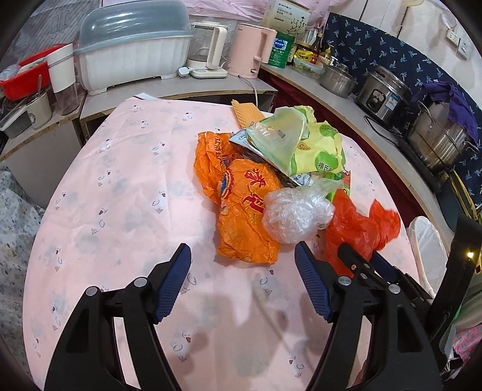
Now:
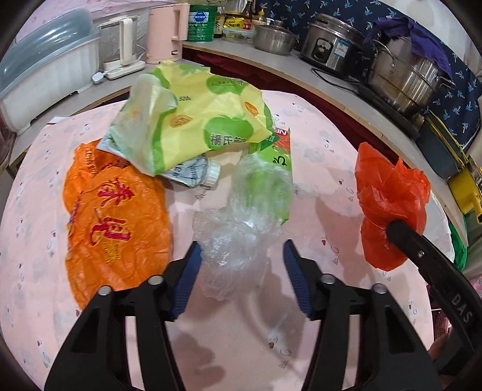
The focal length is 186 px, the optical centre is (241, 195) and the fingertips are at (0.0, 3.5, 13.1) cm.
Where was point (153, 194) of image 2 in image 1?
[278, 187]
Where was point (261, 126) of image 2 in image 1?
[340, 164]
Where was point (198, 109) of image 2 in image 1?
[312, 142]
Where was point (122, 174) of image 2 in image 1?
[260, 168]
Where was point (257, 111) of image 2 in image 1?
[338, 152]
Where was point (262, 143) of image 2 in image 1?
[335, 174]
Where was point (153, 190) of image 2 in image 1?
[276, 185]
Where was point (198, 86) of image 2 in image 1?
[314, 127]
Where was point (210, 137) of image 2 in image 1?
[319, 163]
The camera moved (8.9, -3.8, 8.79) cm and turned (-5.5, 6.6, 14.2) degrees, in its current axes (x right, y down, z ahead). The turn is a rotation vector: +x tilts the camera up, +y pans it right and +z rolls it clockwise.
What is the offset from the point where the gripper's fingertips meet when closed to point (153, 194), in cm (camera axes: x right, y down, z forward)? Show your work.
In image 1: (278, 187)
Lens distortion: too large to triangulate
Depth ≈ 14.4 cm
Right of the camera ≈ -7.4 cm
Down from the camera ≈ 0.0 cm
From the fingertips = (right, down, depth) - fingertips = (-7.4, 0.0, 14.4) - (0.0, 3.5, 13.1) = (-7.4, -3.5, 1.3) cm
Would closing now pinch that exact spot? no
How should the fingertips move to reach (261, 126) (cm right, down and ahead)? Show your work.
In image 1: (340, 164)
Lens distortion: too large to triangulate
Depth ≈ 19.3 cm
Right of the camera ≈ 2.2 cm
Down from the camera ≈ -7.5 cm
From the fingertips = (right, down, depth) - fingertips = (2.2, -7.5, 19.3) - (0.0, 3.5, 13.1) = (2.2, -11.0, 6.2) cm
Would closing now pinch that exact spot? no
